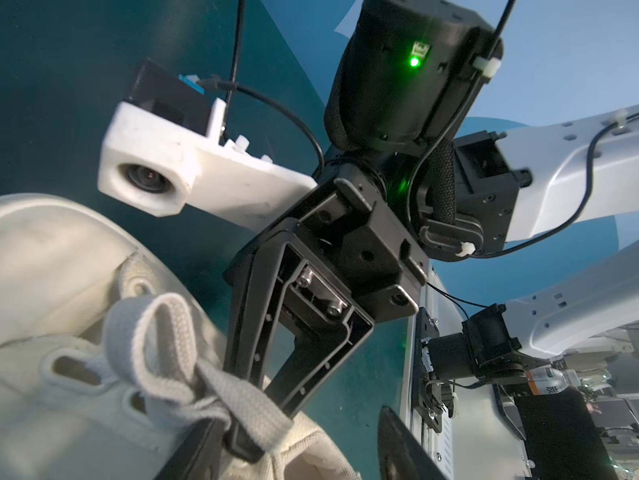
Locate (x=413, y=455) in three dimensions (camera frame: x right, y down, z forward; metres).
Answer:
(0.024, 0.052, 0.068)

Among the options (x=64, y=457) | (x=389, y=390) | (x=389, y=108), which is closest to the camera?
(x=64, y=457)

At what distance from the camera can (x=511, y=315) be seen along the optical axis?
14.68 inches

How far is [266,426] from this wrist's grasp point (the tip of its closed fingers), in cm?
1.4

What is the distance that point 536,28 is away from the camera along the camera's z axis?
471mm

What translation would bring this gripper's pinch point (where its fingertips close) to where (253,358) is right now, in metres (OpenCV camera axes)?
(-0.019, -0.013, 0.013)

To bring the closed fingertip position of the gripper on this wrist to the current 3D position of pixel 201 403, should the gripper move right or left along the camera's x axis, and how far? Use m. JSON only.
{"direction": "left", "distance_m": 0.033}

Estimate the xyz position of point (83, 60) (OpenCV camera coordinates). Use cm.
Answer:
(-17.1, -12.1, 19.1)

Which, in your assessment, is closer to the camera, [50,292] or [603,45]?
[50,292]

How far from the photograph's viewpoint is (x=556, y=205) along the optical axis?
0.608ft

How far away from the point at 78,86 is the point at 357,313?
0.760 ft

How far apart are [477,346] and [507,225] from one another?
0.276 meters

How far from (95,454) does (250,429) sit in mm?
56

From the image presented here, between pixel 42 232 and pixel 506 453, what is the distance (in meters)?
0.835

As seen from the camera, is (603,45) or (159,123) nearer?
(159,123)

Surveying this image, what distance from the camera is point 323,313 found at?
13.0 centimetres

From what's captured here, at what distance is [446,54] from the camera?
0.434 feet

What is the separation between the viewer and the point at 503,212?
0.182 metres

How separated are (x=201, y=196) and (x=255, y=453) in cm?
10.2

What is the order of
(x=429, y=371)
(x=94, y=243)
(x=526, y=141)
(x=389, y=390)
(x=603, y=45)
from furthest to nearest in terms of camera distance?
(x=603, y=45), (x=429, y=371), (x=389, y=390), (x=526, y=141), (x=94, y=243)

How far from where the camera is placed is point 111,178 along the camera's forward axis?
0.323 feet

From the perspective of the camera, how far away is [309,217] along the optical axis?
127 mm

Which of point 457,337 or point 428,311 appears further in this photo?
point 428,311

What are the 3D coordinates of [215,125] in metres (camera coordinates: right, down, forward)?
(-0.044, -0.045, 0.113)

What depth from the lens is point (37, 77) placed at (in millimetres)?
163

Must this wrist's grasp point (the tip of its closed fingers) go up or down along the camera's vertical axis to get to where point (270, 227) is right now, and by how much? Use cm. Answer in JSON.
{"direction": "up", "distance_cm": 6.3}
